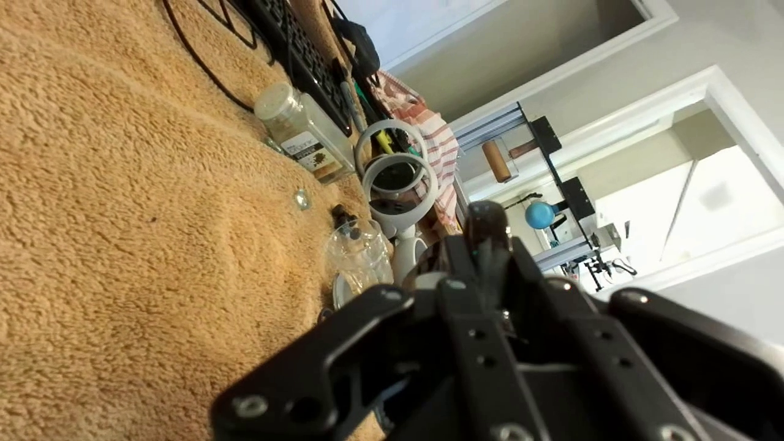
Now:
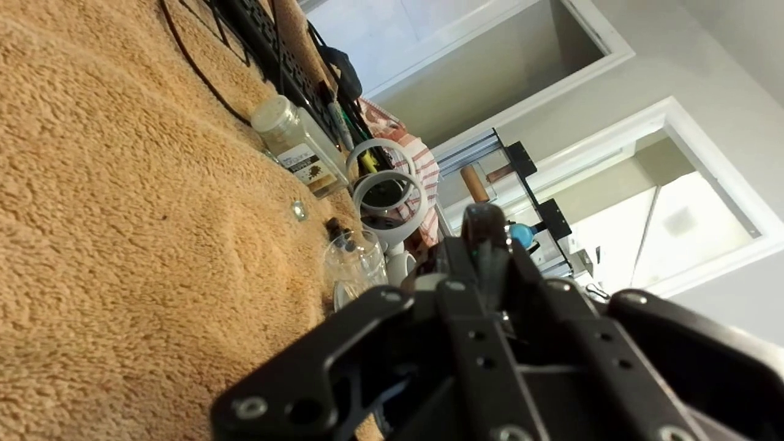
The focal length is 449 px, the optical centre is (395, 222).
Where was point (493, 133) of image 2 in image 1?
[518, 108]
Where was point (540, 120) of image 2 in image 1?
[572, 90]
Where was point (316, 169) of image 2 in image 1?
[321, 156]
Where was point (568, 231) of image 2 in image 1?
[591, 211]
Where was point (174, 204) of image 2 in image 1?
[165, 204]
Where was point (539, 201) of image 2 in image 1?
[562, 178]
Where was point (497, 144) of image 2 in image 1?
[521, 119]
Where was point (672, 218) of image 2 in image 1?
[709, 193]
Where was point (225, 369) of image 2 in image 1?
[210, 372]
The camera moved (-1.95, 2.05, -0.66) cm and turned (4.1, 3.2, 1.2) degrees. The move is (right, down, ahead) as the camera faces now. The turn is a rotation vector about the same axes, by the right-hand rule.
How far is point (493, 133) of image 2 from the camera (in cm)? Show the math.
In image 1: (518, 108)
Lens distortion: small
With the camera's turn undone = (518, 108) rotated by (-4.1, -3.2, -1.2) degrees = (488, 141)
Parallax in y = 141 - 133 = 8 px, too small to triangulate
Depth ~ 130.2 cm
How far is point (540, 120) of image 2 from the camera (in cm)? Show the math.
In image 1: (572, 90)
Lens distortion: small
With the camera's turn undone = (572, 90) rotated by (-4.1, -3.2, -1.2) degrees = (538, 123)
Parallax in y = 123 - 120 = 3 px, too small to triangulate
Depth ~ 331.7 cm
